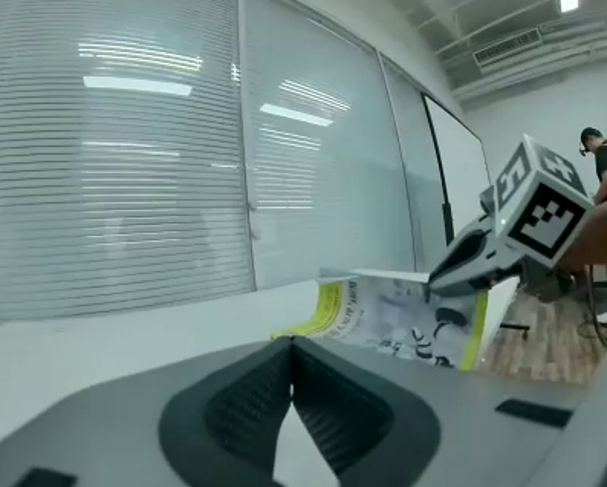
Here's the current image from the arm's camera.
[request] the depth at the spot at pixel (412, 32)?
[reply] 1.775 metres, roughly.
[request] Given the spot at pixel (176, 250) and the spot at pixel (338, 169), return the one closer to the camera.
[reply] The spot at pixel (176, 250) is in front.
[request] What depth would a depth sensor at the camera report for the spot at pixel (405, 130)?
[reply] It's about 1.427 metres away.
[request] Looking at this photo, is the spot at pixel (358, 65) or the spot at pixel (231, 297) farther from where the picture was taken?
[reply] The spot at pixel (358, 65), by depth.
[request] need distance the spot at pixel (412, 32) to the spot at pixel (358, 65)
[reply] roughly 1.536 metres
[request] The spot at pixel (176, 250) from the spot at pixel (459, 83), distance?
[reply] Roughly 3.577 metres.
[request] From where this photo was taken, how far away is the spot at pixel (459, 83)?
[reply] The spot at pixel (459, 83) sits about 2.278 metres away.
